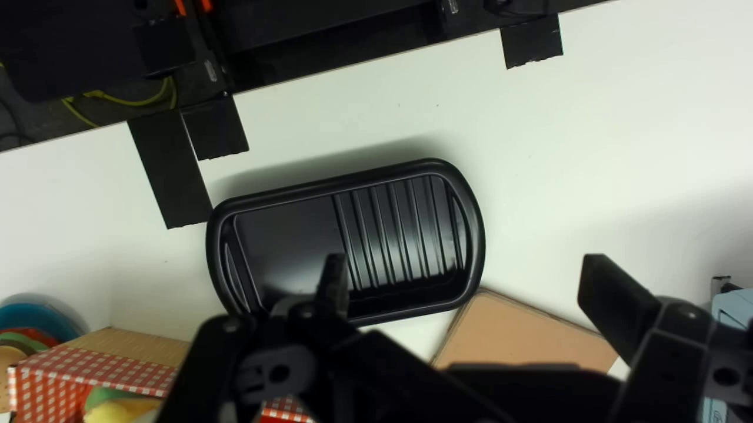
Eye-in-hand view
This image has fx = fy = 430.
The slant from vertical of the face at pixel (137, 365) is 14°.
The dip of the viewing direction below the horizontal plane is 73°.
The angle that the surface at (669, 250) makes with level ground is 0°.
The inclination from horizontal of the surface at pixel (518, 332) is 2°.
